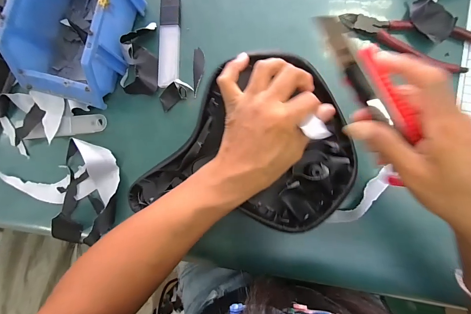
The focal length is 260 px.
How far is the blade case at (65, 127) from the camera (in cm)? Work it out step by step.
Edge pixels: (32, 130), (107, 124)
True span ≈ 10.0 cm
Span in pixels = √((107 - 32)² + (130 - 124)²) = 75 px
Distance = focal length · true span / span in pixels = 260 · 10.0 / 75 = 34.7 cm
